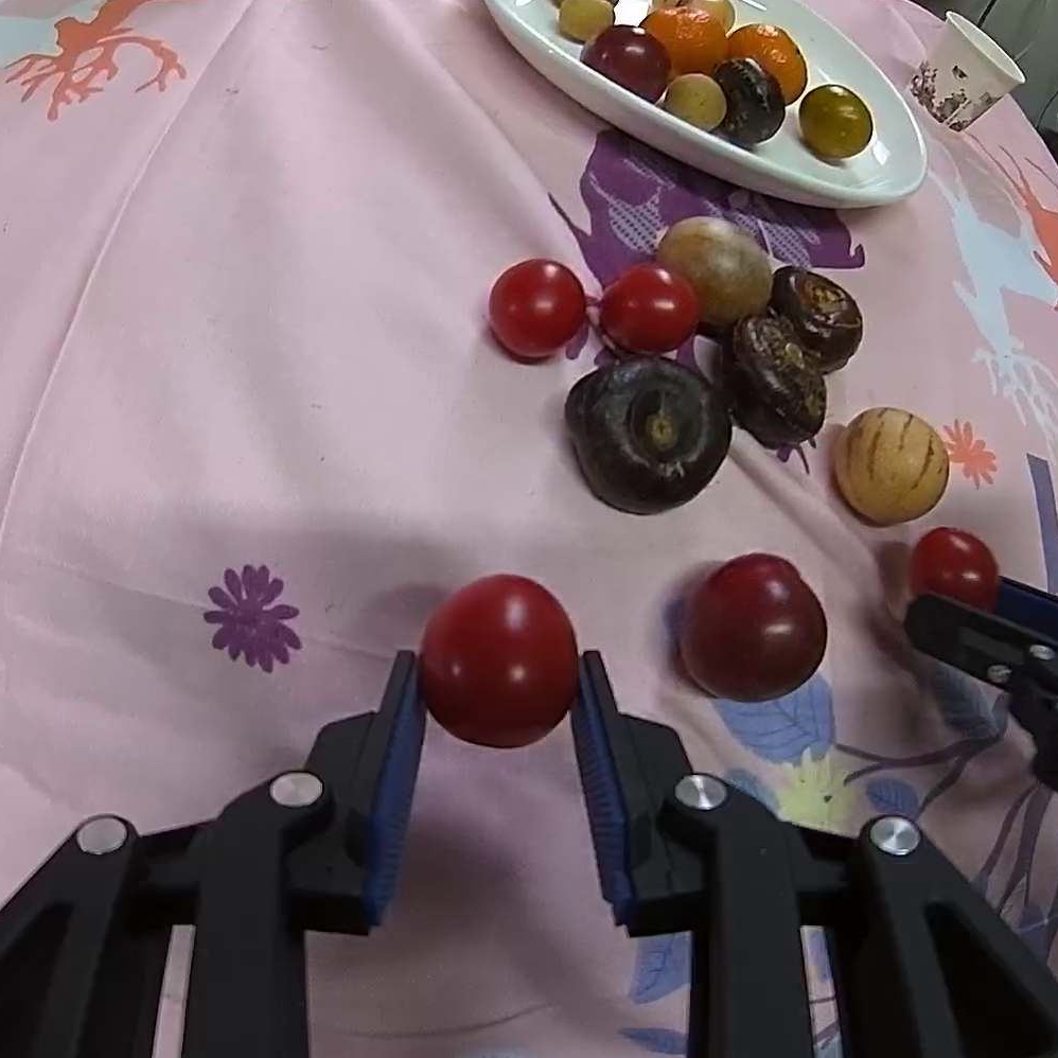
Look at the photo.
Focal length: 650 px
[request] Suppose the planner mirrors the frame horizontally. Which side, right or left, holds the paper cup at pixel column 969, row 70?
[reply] left
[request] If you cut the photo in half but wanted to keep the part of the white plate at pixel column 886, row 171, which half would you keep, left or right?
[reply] right
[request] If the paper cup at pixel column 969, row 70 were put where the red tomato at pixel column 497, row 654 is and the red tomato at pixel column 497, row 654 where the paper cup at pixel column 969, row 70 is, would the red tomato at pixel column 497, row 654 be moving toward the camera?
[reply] no
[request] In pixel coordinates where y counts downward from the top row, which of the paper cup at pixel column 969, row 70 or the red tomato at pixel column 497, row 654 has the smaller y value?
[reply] the paper cup
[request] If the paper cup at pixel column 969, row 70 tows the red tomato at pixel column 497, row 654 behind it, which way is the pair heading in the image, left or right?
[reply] right
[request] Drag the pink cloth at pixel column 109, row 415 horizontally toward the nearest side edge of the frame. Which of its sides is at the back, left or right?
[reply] right
